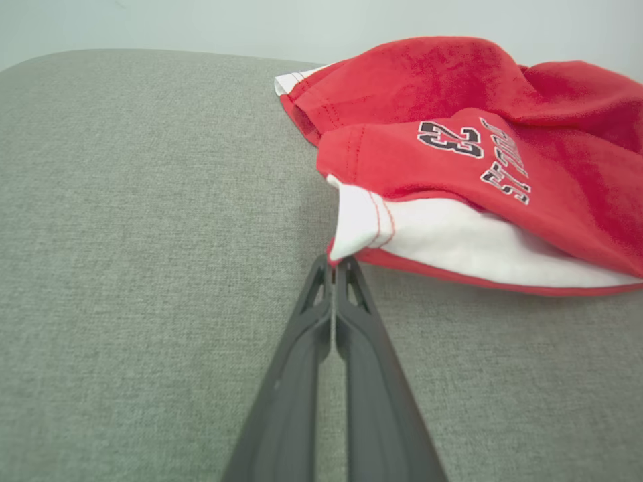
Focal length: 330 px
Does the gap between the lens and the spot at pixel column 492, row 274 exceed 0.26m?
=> No
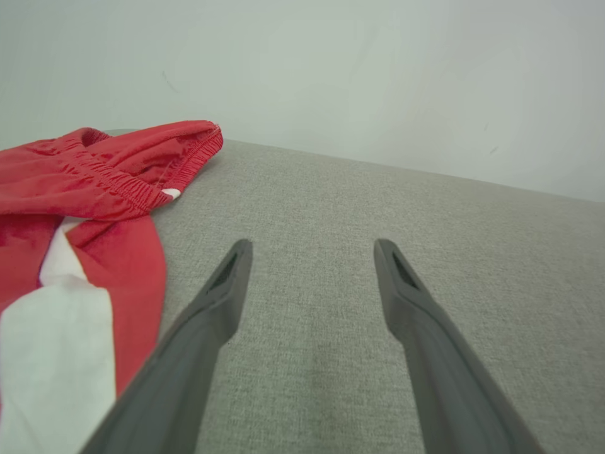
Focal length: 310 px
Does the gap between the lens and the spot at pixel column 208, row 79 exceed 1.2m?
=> No
